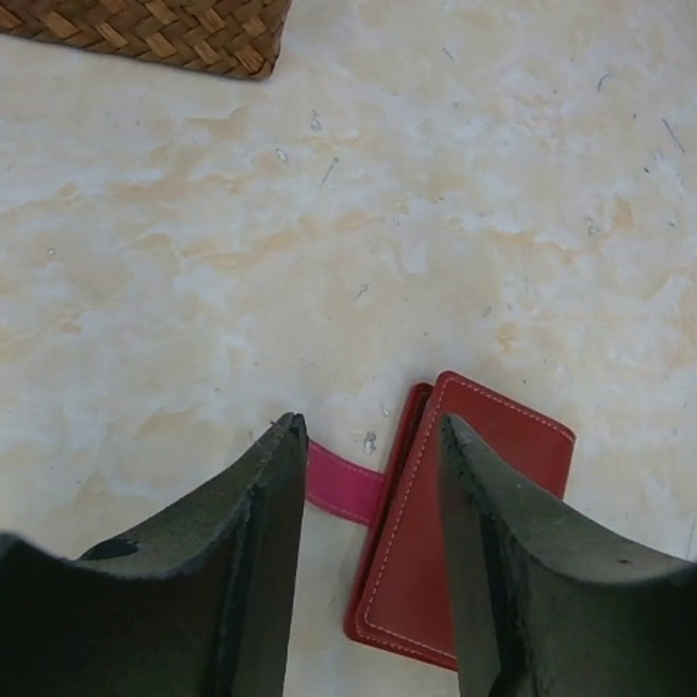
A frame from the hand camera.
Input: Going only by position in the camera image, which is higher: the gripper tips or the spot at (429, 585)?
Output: the gripper tips
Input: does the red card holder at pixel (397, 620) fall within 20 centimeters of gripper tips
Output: yes
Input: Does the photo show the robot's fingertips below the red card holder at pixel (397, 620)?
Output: no
